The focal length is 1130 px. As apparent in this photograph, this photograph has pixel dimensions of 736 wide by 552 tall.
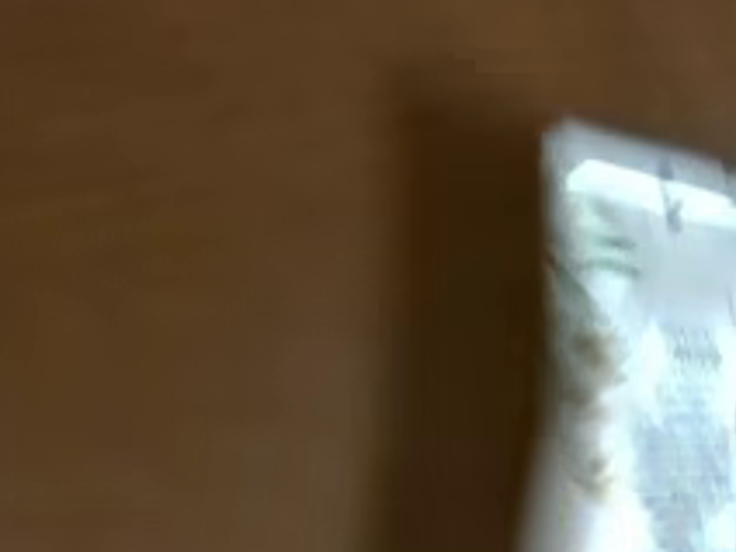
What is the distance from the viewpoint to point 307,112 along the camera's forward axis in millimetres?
268

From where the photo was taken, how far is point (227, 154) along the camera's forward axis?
26.5 centimetres

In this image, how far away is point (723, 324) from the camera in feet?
0.880

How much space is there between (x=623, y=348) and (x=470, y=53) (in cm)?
8.1

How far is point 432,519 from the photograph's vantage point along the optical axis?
0.899ft

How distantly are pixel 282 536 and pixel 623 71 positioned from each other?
0.140 m

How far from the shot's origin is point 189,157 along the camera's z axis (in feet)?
0.865

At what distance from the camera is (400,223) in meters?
0.272

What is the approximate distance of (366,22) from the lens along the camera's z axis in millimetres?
270

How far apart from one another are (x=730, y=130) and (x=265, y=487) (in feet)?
0.479

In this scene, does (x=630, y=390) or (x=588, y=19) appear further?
(x=588, y=19)

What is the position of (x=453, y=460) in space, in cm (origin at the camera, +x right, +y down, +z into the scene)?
(2.1, 4.6, 27.5)

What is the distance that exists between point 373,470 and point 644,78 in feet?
0.384

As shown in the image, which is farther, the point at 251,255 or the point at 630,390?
the point at 251,255

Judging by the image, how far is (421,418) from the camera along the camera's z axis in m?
0.273

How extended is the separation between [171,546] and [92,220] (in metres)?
0.078

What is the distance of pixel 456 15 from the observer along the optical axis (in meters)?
0.274

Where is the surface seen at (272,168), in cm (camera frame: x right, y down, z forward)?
(-2.2, -2.4, 26.7)

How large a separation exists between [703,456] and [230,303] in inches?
4.60

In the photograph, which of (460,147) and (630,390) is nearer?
(630,390)

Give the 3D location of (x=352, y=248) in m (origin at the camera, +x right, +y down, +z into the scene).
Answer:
(-0.004, -0.006, 0.270)
